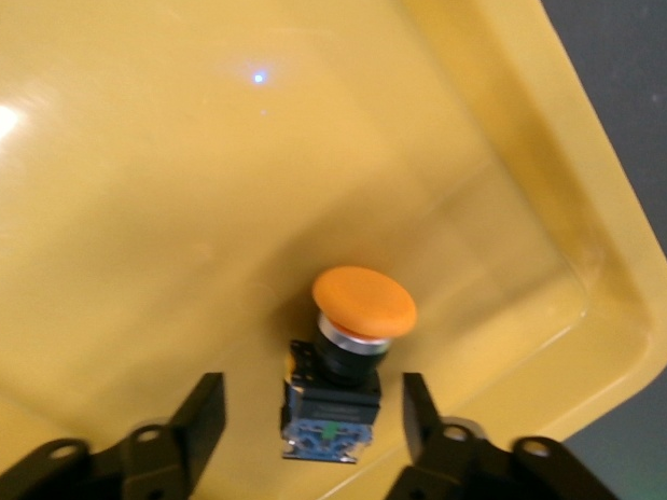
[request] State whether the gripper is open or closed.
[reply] The gripper is open.
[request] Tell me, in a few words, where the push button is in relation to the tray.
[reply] In the tray
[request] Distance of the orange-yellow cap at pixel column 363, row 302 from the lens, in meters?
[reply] 0.146m
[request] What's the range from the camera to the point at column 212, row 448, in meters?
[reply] 0.144m
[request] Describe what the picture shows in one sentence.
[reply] A push button with an orange cap and a black and blue base lies in a yellow tray between the two black jaws of an open gripper.
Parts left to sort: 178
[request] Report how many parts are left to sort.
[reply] 178 parts
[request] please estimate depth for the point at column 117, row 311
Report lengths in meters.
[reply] 0.165m
